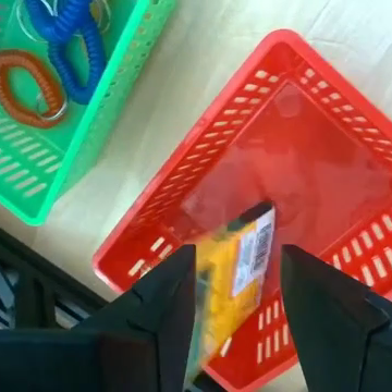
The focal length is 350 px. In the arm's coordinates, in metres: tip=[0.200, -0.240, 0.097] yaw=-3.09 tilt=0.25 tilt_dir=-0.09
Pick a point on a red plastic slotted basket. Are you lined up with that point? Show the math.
Red plastic slotted basket: pixel (310, 207)
Spot straight below the gripper: (265, 177)
Error right in the image ≈ 0.026 m
Error up in the image ≈ -0.015 m
Image right, in the arm's axes = (cos(yaw), sin(yaw)) = (cos(-3.09), sin(-3.09)) = (-0.999, -0.052)
Image up, in the arm's axes = (-sin(yaw), cos(yaw)) = (0.052, -0.999)
Move = error right × image right + error up × image up = 0.026 × (-0.999, -0.052) + (-0.015) × (0.052, -0.999) = (-0.027, 0.014) m
Target = tip + move = (0.200, -0.240) + (-0.027, 0.014) = (0.173, -0.226) m
Length of the move = √((-0.027)² + 0.014²) = 0.030 m
Lined up (within 0.02 m)? 0.030 ≥ 0.02, so no
